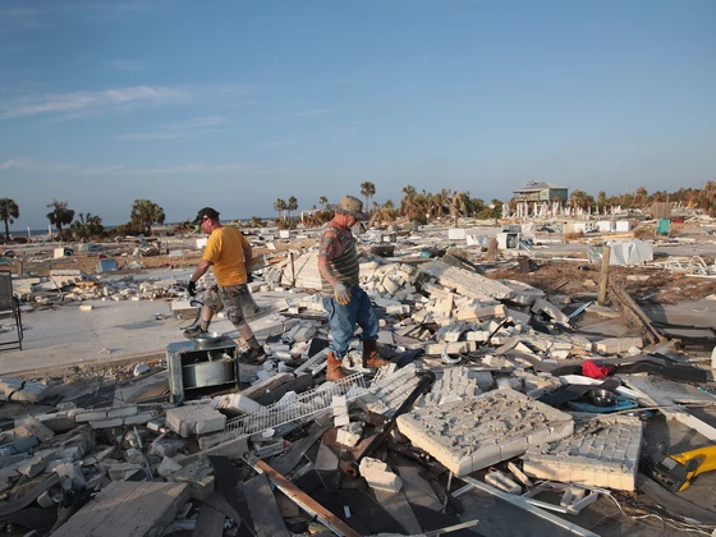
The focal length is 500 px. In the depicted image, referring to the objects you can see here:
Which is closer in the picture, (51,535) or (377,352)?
(51,535)

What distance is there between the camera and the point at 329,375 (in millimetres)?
5223

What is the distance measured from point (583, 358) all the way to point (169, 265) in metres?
16.9

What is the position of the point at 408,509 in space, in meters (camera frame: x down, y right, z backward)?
(1.51, 0.32, -3.15)

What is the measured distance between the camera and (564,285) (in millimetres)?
12160

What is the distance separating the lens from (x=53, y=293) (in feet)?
40.2

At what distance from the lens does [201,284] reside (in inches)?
530

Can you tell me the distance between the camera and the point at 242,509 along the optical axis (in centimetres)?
317

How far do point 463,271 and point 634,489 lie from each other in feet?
23.9

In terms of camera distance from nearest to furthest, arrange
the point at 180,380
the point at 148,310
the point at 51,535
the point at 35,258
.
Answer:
the point at 51,535, the point at 180,380, the point at 148,310, the point at 35,258

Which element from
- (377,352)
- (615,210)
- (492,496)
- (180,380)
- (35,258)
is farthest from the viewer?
(615,210)

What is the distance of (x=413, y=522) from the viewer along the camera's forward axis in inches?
120

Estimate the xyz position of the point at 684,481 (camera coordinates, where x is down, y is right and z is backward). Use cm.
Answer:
(146, 224, -339)

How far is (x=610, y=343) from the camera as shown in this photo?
647 cm

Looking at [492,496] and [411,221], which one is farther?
[411,221]

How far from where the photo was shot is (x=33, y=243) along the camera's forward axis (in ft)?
135

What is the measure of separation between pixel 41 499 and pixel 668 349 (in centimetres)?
700

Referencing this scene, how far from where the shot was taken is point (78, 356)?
22.3ft

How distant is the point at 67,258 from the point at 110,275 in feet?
29.6

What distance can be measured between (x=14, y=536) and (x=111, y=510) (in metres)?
0.64

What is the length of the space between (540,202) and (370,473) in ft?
193

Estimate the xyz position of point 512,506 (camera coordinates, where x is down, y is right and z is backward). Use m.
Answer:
(1.55, 1.00, -3.25)
